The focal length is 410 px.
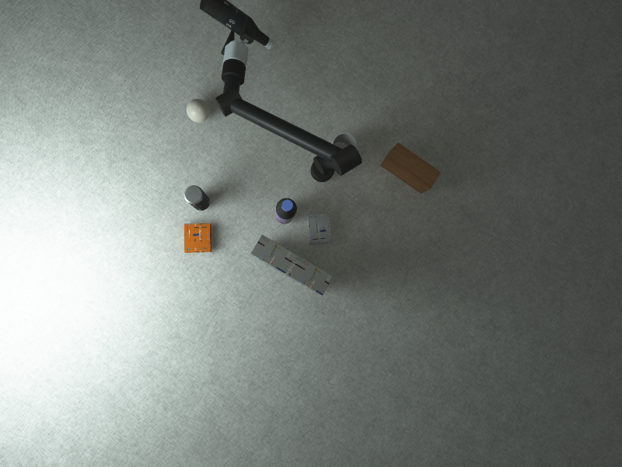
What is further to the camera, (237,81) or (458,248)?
(458,248)

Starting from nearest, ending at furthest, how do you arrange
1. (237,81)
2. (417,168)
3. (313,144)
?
(313,144), (237,81), (417,168)

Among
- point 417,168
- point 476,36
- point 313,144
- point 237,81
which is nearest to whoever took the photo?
point 313,144

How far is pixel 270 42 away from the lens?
4.118 ft

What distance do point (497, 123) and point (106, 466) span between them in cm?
161.7

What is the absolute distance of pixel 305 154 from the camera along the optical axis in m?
1.305

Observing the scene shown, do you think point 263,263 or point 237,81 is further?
point 263,263

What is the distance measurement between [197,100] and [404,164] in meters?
0.654

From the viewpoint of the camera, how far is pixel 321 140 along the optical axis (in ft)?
3.391

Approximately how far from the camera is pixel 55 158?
122.4cm

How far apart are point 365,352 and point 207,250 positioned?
582 mm

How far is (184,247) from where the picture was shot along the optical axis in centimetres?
121.4

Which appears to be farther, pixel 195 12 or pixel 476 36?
pixel 476 36

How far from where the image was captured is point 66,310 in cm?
119.0

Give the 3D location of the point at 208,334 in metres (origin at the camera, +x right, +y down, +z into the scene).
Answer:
(-0.308, 0.303, 1.226)

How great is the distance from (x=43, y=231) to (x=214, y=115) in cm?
61.2

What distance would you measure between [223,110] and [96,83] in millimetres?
468

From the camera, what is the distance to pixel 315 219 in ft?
4.139

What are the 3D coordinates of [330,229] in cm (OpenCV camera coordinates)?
(6.2, -1.1, 126.4)

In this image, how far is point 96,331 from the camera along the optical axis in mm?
1193

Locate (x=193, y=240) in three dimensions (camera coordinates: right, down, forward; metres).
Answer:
(-0.353, 0.022, 1.219)

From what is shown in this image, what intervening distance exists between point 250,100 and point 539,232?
1.050m

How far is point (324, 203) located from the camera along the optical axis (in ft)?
4.256
